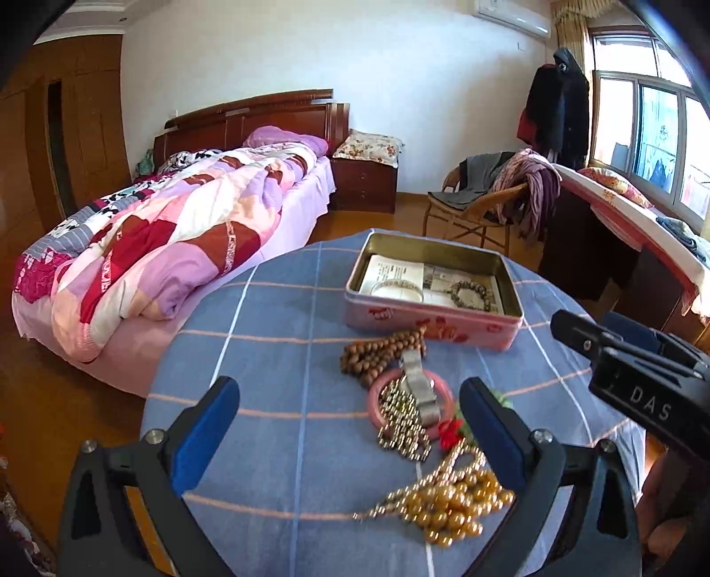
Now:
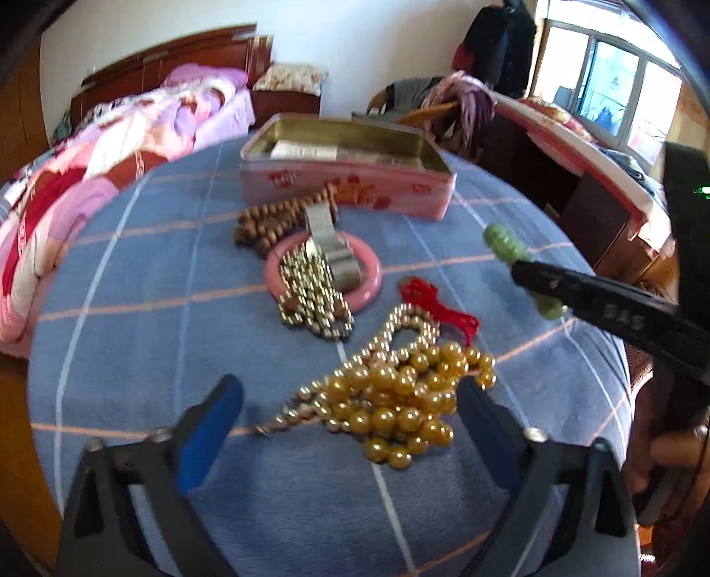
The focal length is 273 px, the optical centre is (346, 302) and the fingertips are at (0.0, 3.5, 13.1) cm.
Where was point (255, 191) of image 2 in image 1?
[357, 319]
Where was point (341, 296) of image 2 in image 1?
[423, 431]
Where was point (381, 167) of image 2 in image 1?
[464, 310]
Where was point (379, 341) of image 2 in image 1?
[446, 465]
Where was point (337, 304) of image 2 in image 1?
[421, 436]
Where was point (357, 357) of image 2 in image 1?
[429, 476]
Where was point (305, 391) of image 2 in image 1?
[391, 496]
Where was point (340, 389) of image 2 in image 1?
[415, 498]
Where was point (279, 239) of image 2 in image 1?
[379, 374]
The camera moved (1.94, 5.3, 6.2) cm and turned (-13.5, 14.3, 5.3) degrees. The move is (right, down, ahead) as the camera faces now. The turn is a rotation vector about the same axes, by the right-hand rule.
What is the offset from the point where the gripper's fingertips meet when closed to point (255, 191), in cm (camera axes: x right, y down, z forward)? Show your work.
In image 1: (357, 319)
Lens distortion: too large to triangulate
Depth by eye ≈ 22.2 cm
Right of the camera ≈ -8.2 cm
Down from the camera ≈ -10.0 cm
From the fingertips = (right, down, depth) − fingertips = (-8.2, -10.0, 22.2) − (0.0, 3.5, 13.1) = (-8.2, -13.5, 9.1) cm
Would closing now pinch that exact spot? no
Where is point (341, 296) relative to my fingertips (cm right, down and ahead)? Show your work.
In image 1: (423, 431)
Lens distortion: too large to triangulate
Depth by eye ≈ 15.6 cm
Right of the camera = (x − centre x) × depth / focal length = (341 − 346) × 15.6 / 273 = -0.3 cm
Down from the camera = (y − centre y) × depth / focal length = (296 − 302) × 15.6 / 273 = -0.3 cm
From the fingertips = (right, down, depth) − fingertips = (-0.3, -0.3, 15.6) − (0.0, 3.5, 13.1) = (-0.3, -3.8, 2.5) cm
Would closing now pinch that exact spot? no
